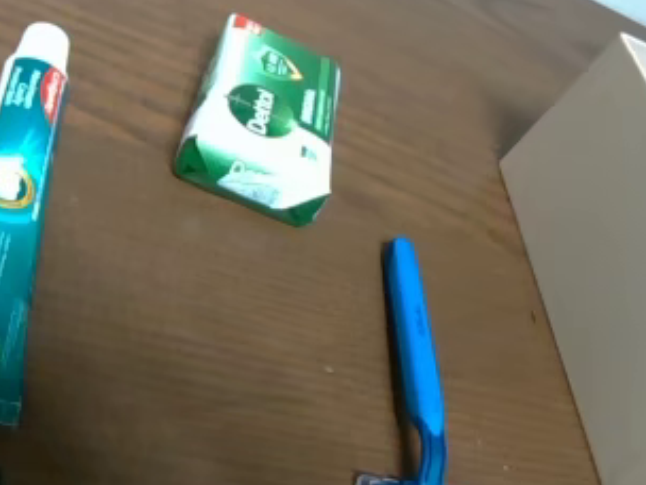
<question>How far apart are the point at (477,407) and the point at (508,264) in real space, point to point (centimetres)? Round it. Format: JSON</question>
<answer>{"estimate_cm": 9}</answer>
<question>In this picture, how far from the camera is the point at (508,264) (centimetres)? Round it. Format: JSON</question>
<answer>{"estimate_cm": 33}</answer>
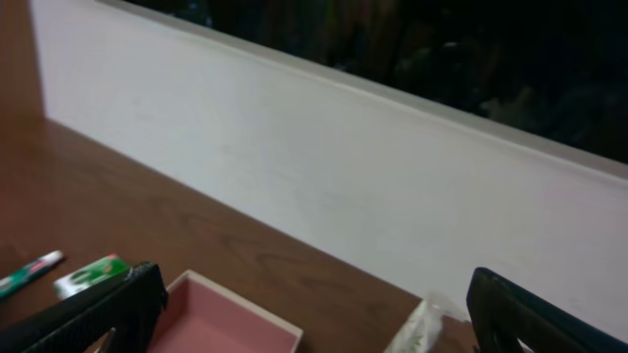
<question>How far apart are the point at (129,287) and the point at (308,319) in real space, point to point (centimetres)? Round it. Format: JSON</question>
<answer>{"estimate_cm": 52}</answer>
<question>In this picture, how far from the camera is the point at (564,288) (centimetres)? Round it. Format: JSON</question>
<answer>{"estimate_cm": 55}</answer>
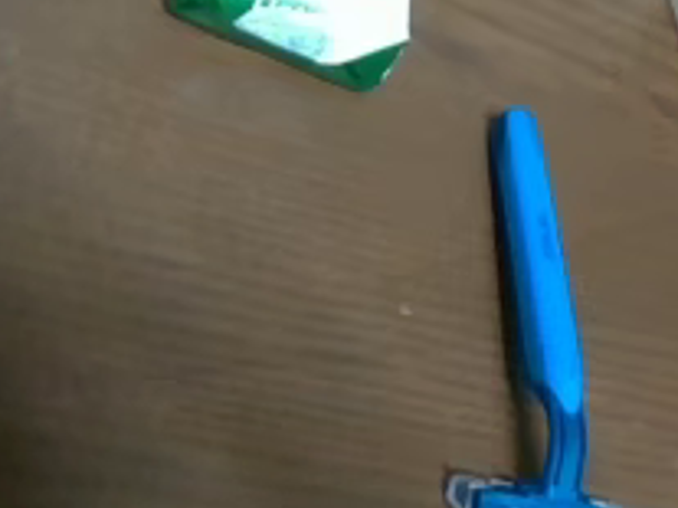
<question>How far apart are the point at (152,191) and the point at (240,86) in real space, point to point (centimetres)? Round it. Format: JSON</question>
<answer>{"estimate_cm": 4}</answer>
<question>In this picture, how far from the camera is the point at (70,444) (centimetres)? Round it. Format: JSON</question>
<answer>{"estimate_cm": 20}</answer>
